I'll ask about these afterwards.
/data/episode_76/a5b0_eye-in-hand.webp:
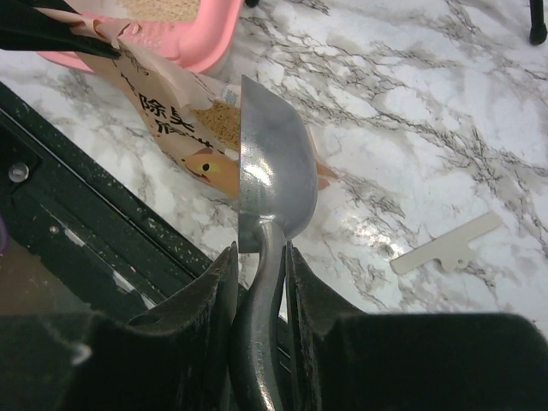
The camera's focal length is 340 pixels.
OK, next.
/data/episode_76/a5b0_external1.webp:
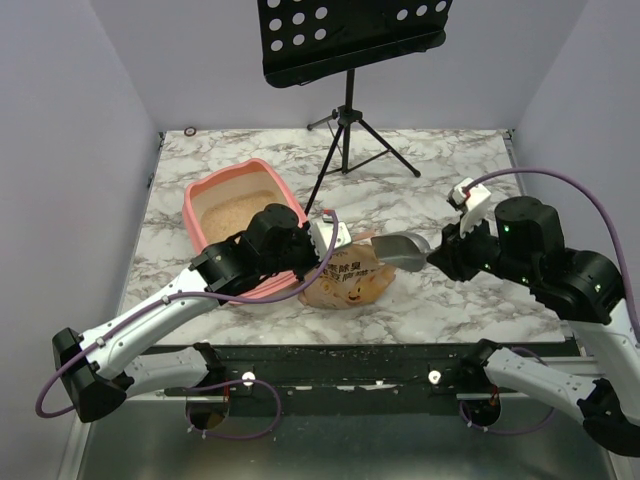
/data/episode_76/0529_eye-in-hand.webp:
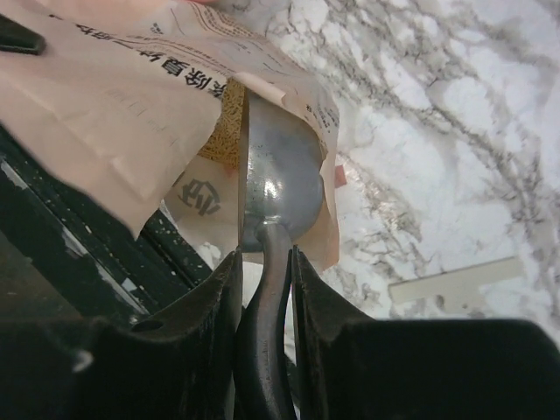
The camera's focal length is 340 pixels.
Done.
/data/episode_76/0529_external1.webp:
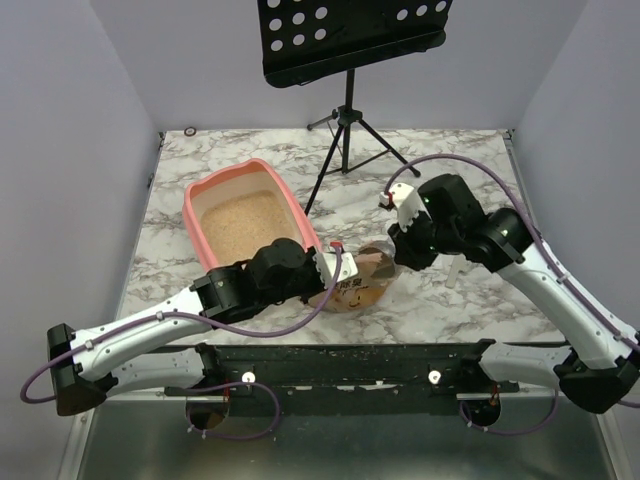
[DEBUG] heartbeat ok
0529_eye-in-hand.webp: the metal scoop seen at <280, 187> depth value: 15.1 cm.
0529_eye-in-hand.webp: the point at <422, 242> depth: 38.8 cm.
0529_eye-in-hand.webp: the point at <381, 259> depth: 39.1 cm.
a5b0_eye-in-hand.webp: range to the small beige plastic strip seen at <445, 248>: 43.2 cm.
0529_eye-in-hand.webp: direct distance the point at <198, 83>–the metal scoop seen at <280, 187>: 6.7 cm.
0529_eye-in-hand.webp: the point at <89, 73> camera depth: 14.4 cm.
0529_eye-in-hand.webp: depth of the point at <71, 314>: 40.3 cm.
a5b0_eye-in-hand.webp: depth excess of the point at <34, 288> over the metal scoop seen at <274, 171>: 31.5 cm.
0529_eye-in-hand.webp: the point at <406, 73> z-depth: 35.6 cm.
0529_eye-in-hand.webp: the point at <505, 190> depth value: 37.6 cm.
